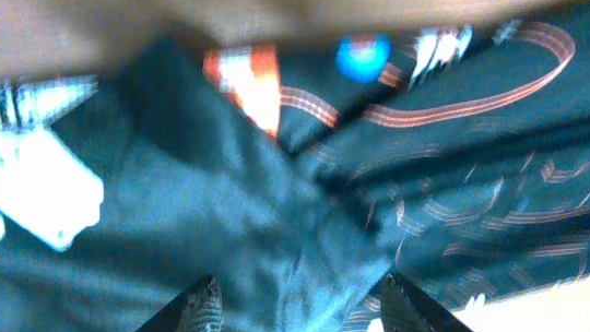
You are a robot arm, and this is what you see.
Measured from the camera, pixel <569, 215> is 8.0 inches away.
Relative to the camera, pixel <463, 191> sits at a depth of 6.7 inches.
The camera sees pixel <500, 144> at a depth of 6.7 inches.
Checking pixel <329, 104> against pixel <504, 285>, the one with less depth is pixel <329, 104>.
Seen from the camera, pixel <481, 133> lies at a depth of 6.4 inches.
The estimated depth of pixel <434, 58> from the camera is 5.4 inches.
